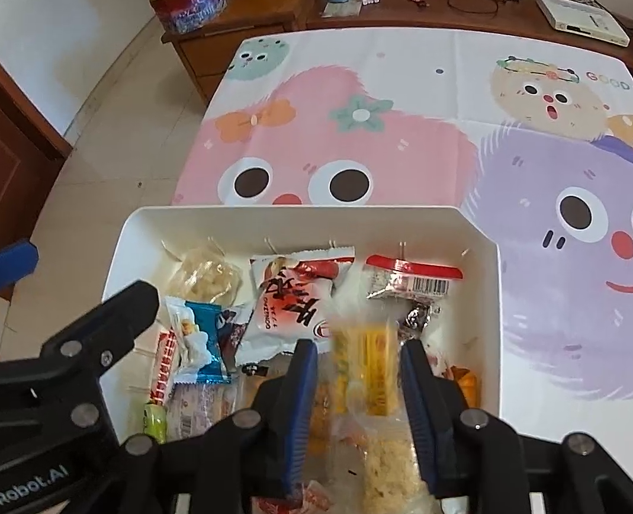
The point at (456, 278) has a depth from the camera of 29.3 cm.
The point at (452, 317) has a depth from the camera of 28.9 cm.
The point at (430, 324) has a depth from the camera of 28.9 cm.
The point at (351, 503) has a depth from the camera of 23.6 cm.
